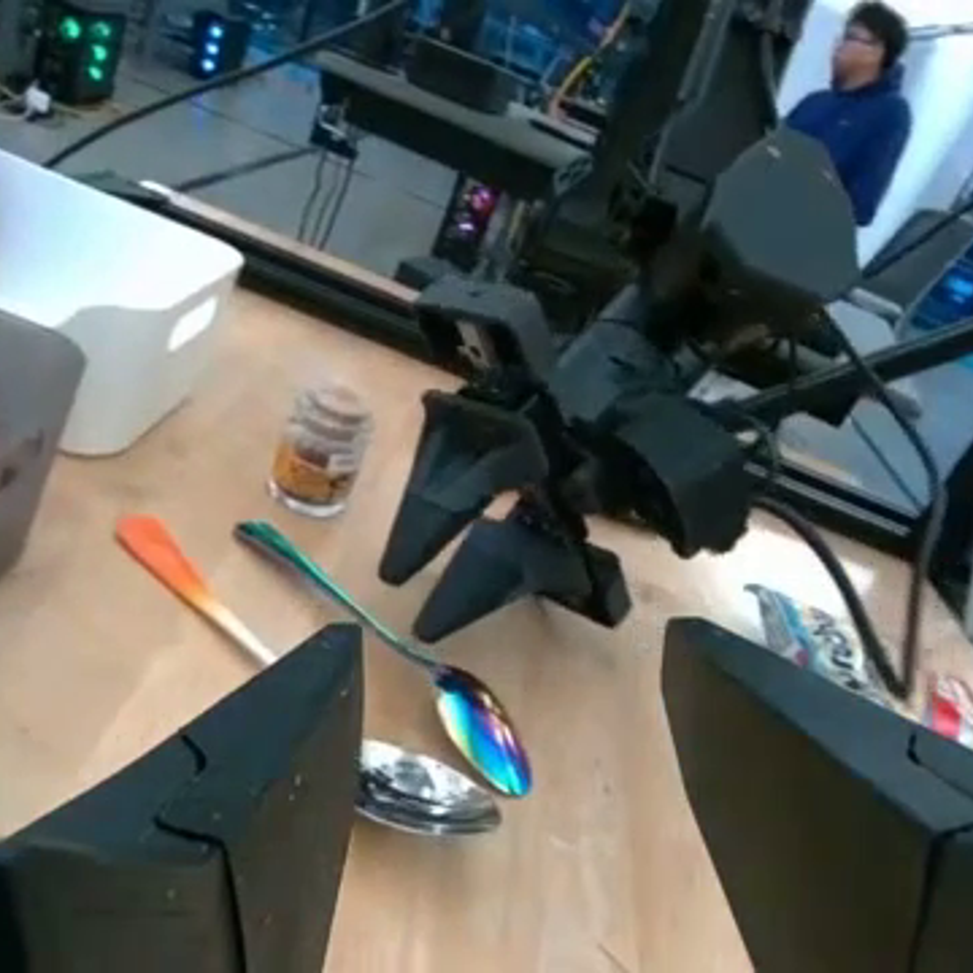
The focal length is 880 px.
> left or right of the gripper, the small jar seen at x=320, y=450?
left
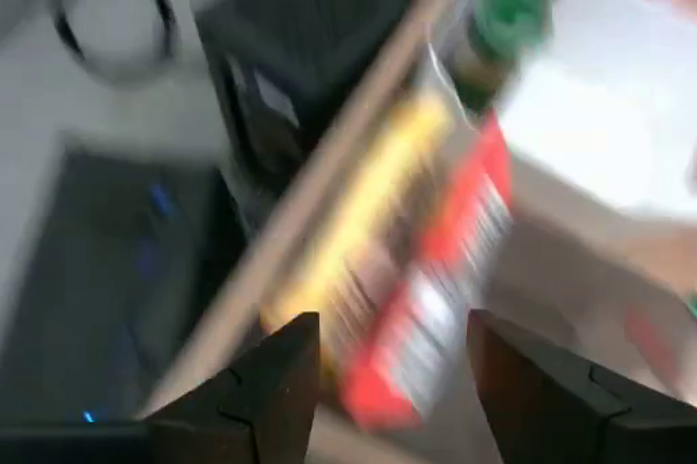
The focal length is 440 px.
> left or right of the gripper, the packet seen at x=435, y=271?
right
